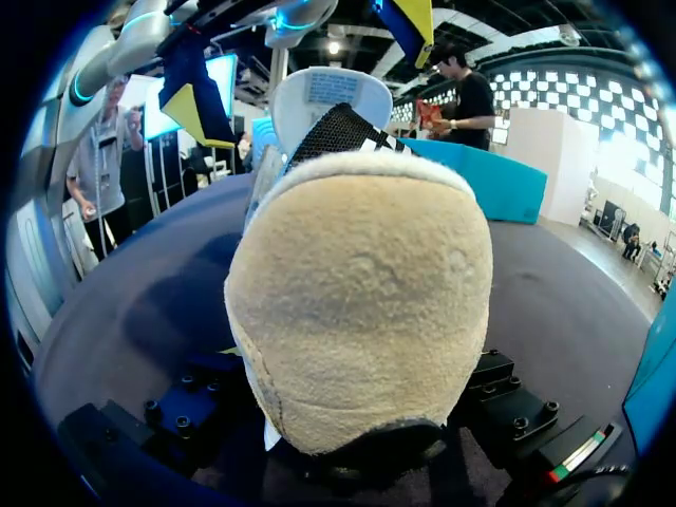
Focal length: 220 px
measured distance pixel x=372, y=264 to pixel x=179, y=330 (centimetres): 17.4
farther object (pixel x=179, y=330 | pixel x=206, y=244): pixel x=206, y=244
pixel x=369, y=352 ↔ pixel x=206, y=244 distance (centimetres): 29.1
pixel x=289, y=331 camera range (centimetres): 4.7
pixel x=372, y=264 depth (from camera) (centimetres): 4.4
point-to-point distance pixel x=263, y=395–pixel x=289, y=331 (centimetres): 2.6
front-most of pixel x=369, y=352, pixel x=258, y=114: pixel x=369, y=352
